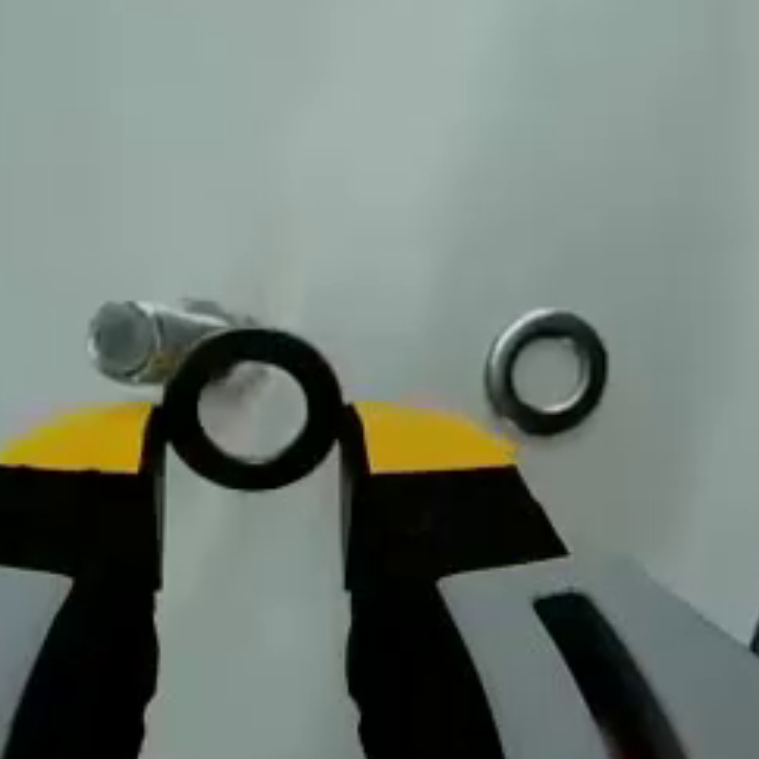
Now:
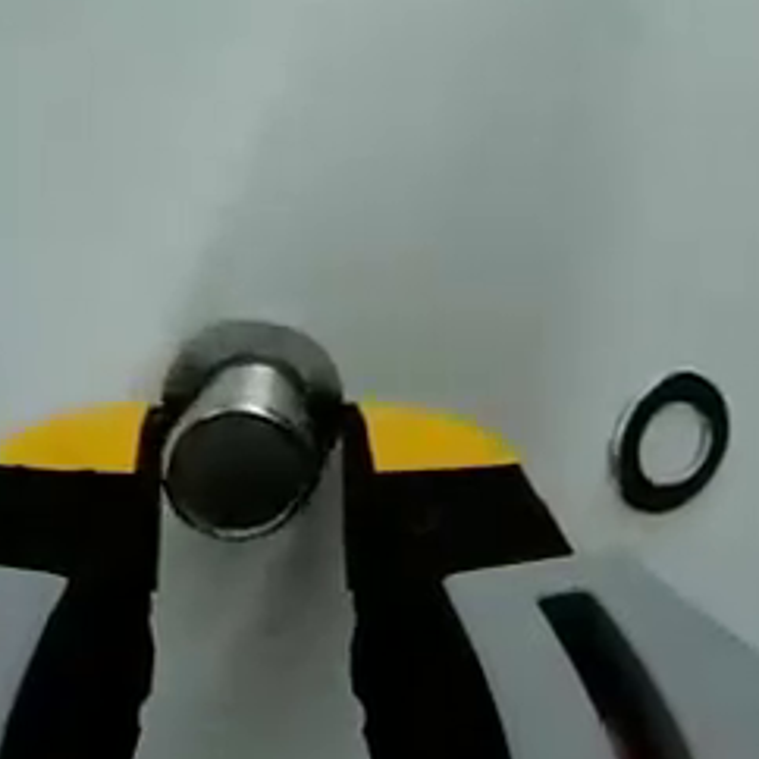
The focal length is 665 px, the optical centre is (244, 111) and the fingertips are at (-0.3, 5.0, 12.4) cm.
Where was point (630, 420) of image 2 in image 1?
[504, 352]
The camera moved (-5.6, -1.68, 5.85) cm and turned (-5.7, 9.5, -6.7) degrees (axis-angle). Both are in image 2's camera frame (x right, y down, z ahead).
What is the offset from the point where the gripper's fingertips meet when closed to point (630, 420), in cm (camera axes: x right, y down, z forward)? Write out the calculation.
Match in image 1: (504, 352)
Lens distortion: too large to triangulate
Estimated depth ≈ 12.6 cm
Right of the camera ≈ 9.2 cm
Down from the camera ≈ 7.4 cm
From the fingertips = (right, down, depth) − fingertips = (9.2, 7.4, 12.6) − (-0.3, 5.0, 12.4) = (9.5, 2.4, 0.2) cm
Between the fingers? no
